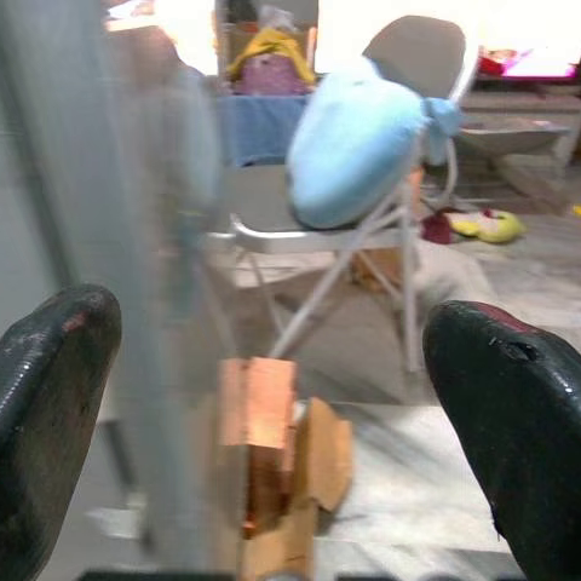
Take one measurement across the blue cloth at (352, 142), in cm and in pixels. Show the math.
Real size ≈ 29.1 cm
Edges: (300, 219), (393, 84)
Size in the image = √((393 - 300)² + (219 - 84)²) = 164 px
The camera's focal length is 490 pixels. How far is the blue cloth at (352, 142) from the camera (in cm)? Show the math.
Depth = focal length × real size / size in the image = 490 × 29.1 / 164 = 86.9 cm
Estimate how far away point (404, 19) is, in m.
1.018
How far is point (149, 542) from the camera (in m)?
0.339
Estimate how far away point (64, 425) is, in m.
0.073
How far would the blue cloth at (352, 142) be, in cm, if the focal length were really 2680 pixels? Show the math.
Depth = focal length × real size / size in the image = 2680 × 29.1 / 164 = 475.5 cm
